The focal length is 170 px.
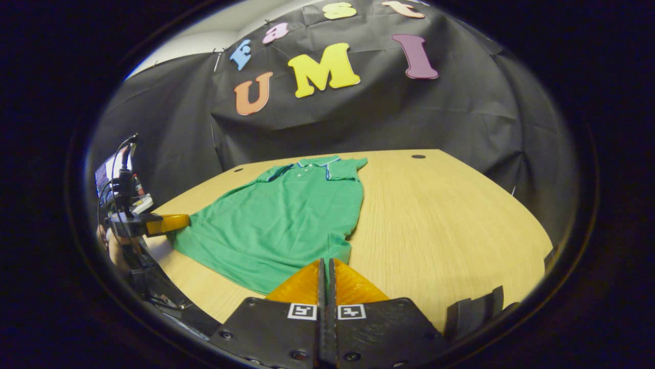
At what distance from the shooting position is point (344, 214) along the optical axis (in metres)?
0.276

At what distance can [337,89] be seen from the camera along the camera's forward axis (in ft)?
2.046

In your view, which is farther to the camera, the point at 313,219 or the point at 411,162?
the point at 411,162

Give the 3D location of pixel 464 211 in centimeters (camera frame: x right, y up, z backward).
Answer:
(23.9, -4.5, -21.4)

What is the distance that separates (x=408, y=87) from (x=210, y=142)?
1280 millimetres

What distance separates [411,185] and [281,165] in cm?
57.3

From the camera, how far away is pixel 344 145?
764mm

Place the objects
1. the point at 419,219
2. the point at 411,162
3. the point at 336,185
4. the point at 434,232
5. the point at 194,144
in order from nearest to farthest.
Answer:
the point at 434,232
the point at 419,219
the point at 336,185
the point at 411,162
the point at 194,144

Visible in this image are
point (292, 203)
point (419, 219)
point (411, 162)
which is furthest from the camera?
point (411, 162)

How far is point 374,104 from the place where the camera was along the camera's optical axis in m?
0.606

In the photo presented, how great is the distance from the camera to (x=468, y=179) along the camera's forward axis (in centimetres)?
31.0

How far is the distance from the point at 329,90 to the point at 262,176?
538 millimetres

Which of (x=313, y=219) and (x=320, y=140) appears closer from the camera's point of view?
(x=313, y=219)

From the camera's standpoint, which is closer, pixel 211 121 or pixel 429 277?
pixel 429 277

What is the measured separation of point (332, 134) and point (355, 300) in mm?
774

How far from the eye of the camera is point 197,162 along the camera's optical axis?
2.730 ft

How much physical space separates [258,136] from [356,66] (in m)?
0.708

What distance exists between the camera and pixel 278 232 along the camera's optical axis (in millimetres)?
250

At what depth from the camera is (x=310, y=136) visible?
0.792 metres

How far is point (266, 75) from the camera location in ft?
2.269

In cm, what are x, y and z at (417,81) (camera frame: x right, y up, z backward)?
(36.8, 51.1, -45.9)

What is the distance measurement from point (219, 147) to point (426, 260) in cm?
132.5

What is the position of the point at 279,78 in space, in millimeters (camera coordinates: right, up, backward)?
(-284, 711, -685)
